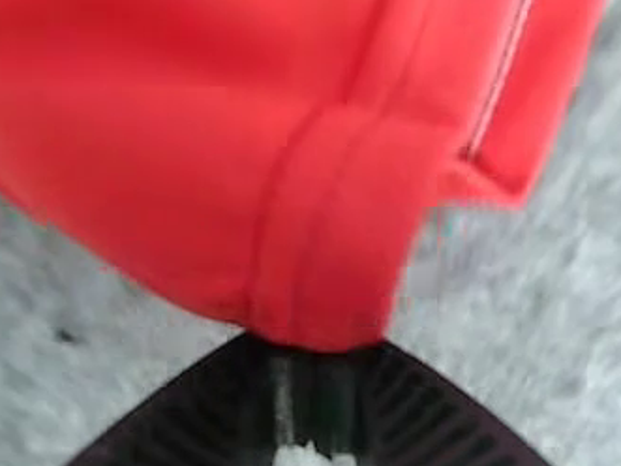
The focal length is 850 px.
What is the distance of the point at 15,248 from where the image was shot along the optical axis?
0.143 m

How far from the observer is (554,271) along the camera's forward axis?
5.27 inches

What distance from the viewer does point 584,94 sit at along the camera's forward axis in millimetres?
126

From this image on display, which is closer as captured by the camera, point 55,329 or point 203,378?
point 203,378

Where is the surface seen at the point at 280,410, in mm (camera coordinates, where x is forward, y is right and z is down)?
(118, -4, 24)

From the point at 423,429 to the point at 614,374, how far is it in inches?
1.96

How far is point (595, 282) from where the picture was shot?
0.133 meters

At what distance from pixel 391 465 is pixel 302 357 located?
0.026 meters

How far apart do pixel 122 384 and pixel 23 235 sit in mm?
29

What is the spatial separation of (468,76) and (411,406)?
4.6 centimetres

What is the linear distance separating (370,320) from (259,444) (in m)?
0.024

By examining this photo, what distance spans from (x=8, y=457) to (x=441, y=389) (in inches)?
3.21

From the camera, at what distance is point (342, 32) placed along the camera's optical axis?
0.119 m

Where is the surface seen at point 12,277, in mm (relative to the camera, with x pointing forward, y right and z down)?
(144, -48, 7)

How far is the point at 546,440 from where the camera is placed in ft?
0.463

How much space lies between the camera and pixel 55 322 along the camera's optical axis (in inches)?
5.72

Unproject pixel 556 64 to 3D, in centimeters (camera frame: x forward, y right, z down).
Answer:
(12.0, 3.6, -2.4)

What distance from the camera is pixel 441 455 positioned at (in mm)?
97

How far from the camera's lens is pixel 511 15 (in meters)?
0.115
